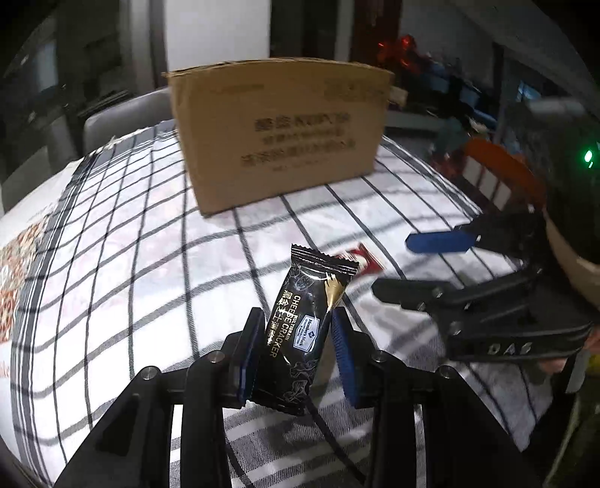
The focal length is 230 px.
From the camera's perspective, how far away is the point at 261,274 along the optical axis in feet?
0.626

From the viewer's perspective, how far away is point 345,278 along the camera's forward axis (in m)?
0.126

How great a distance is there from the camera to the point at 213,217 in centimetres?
23.4

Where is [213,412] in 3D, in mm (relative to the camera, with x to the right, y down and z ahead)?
(-24, 45, 52)

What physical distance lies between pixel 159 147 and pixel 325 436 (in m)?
0.521

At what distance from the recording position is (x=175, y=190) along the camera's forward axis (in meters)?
0.268

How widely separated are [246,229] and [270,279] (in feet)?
0.208

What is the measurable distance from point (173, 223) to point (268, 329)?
0.596ft

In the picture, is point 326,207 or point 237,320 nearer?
point 237,320

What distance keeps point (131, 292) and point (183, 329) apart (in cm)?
7.1

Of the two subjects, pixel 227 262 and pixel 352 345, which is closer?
pixel 352 345

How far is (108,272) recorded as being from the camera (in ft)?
0.594

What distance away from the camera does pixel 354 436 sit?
11.2 cm

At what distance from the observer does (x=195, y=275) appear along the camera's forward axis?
186 millimetres

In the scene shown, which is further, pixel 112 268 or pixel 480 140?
pixel 480 140

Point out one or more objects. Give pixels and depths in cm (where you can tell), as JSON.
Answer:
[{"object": "grey chair", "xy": [124, 120], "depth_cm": 46.3}, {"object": "wooden chair", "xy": [503, 176]}, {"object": "black cheese cracker packet", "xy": [304, 327], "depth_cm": 11.5}]

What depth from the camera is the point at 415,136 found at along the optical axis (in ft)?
8.007

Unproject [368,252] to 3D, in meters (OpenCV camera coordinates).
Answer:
(0.067, -0.003, 0.210)
